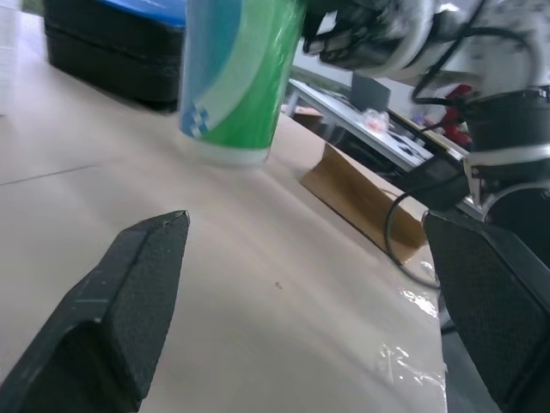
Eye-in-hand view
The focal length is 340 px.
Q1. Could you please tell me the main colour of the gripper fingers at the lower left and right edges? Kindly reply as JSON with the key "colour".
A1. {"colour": "black"}

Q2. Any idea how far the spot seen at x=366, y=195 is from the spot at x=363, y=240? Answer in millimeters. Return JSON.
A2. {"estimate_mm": 79}

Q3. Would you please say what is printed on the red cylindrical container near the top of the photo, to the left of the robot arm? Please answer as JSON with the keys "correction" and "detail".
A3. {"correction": "The container is not red; it is mainly green and blue.", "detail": "It has a pale curved band and a small blue-and-white checked pattern; no text is readable."}

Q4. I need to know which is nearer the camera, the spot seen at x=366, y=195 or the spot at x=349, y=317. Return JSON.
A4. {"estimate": "spot at x=349, y=317"}

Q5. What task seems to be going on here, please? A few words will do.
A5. Robot arm handling a container

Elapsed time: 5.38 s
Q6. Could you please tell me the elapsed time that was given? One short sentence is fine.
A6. The elapsed time given is 5.38 seconds.

